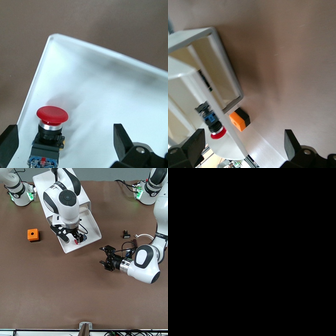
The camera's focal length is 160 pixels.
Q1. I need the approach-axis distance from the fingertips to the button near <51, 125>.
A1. 0.8 inches

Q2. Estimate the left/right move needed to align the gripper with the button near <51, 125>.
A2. Left by 0.7 inches

